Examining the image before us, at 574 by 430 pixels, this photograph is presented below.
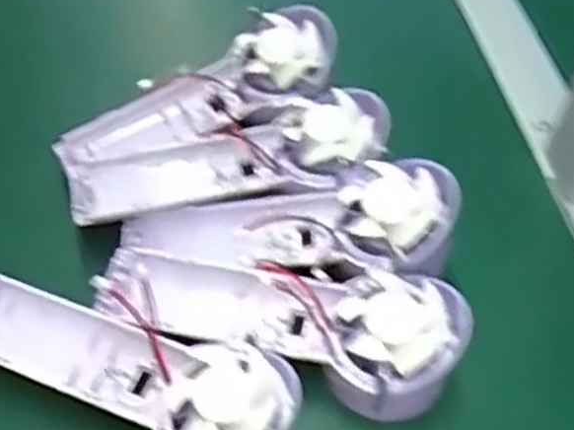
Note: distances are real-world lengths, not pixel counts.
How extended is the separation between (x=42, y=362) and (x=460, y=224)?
0.865 feet

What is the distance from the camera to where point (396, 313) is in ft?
1.16

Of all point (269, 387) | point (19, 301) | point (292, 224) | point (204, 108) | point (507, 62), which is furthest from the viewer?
point (507, 62)

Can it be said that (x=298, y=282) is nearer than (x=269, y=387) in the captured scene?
No

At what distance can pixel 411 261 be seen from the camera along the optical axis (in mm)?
379

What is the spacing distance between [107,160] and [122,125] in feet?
0.10

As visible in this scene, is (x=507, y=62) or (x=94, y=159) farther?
(x=507, y=62)

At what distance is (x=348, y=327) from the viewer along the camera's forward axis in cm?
36.0

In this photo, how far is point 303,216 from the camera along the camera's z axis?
1.362 ft

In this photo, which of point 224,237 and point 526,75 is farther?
point 526,75

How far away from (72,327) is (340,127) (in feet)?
0.58

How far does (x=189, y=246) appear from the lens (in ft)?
1.35

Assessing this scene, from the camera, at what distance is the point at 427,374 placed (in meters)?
0.34

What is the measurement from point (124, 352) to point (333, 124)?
165 mm

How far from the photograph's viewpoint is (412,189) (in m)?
0.39

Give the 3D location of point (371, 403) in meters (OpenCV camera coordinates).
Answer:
(0.039, 0.089, 0.358)

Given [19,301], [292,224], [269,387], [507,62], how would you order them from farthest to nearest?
[507,62] > [292,224] > [19,301] > [269,387]

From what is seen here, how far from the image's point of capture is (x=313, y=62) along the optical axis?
0.46 m

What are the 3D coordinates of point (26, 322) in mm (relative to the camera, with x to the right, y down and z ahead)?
(-130, 54, 374)

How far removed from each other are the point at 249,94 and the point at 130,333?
171 millimetres

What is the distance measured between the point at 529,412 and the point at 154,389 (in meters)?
0.24

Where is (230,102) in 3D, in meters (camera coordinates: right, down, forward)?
(-0.035, -0.069, 0.470)

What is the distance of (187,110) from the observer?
1.548 ft
